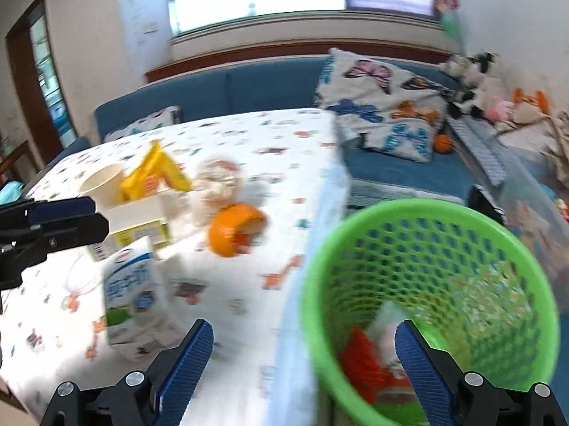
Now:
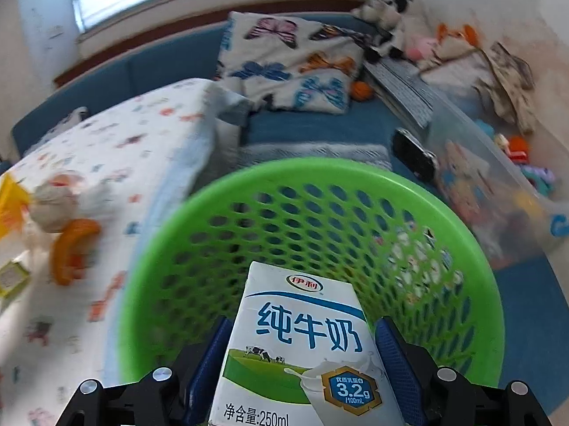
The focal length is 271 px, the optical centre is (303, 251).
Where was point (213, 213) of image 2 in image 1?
[371, 227]
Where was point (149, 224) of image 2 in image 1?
[318, 224]
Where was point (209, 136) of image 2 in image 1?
[344, 164]
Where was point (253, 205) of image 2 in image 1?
[397, 228]
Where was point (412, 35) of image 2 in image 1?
[492, 96]
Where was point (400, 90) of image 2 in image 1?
[477, 148]
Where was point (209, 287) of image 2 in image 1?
[345, 285]
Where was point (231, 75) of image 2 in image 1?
[328, 108]
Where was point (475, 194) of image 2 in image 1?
[535, 250]
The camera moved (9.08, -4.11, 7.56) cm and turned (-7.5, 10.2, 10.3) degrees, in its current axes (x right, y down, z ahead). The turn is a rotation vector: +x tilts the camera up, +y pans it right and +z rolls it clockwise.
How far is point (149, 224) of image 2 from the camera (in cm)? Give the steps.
In image 1: (318, 224)
Lens distortion: too large to triangulate
Depth by eye ≈ 20.8 cm
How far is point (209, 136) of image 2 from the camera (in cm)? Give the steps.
In image 1: (344, 164)
Lens distortion: too large to triangulate
Depth by eye ≈ 33.1 cm
